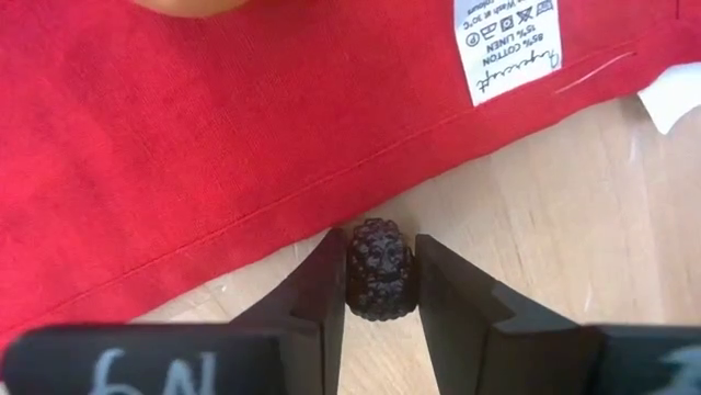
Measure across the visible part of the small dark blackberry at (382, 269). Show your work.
Physical size ≈ 2.8 cm
Edges: (382, 218), (382, 320)
Size in the image = 320 - 218 = 102 px
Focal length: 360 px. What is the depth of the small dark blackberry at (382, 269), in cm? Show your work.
Depth = focal length * physical size / size in the image = 360 * 2.8 / 102 = 9.9 cm
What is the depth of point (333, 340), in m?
0.074
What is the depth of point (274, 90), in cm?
8.7
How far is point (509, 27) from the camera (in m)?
0.085
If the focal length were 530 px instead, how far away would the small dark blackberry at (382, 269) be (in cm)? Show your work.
Depth = focal length * physical size / size in the image = 530 * 2.8 / 102 = 14.5 cm
